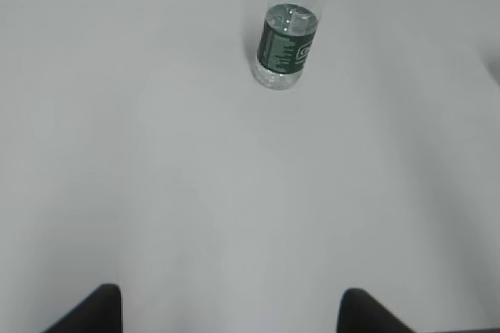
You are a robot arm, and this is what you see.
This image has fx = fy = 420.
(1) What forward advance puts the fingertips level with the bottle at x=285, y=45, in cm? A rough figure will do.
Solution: 39
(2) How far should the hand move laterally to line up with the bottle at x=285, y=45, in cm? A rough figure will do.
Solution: right 6
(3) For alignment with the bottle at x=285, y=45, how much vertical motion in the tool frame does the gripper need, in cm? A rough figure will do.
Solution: up 6
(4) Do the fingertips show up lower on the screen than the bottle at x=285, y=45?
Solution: yes
